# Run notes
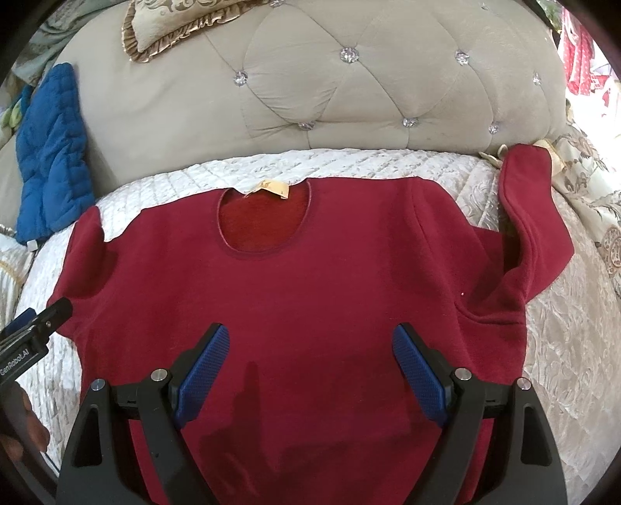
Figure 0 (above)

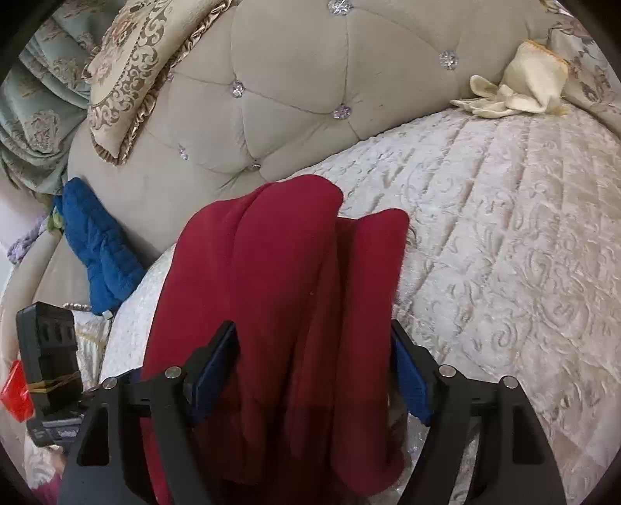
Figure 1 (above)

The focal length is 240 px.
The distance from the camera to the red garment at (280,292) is 10.6 cm.
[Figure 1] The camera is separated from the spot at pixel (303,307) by 10.8 cm.
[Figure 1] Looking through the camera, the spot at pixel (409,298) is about 12.1 cm away.
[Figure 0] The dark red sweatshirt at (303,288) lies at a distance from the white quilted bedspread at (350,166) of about 18.4 cm.
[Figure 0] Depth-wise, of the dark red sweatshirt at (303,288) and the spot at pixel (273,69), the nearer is the dark red sweatshirt at (303,288).
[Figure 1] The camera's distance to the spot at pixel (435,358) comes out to 9.5 cm.
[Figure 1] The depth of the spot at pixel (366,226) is 13.5 cm.
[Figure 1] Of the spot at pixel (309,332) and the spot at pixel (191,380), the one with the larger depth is the spot at pixel (309,332).
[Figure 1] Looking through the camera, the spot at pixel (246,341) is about 9.7 cm away.
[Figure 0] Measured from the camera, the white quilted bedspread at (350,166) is 28.1 cm away.
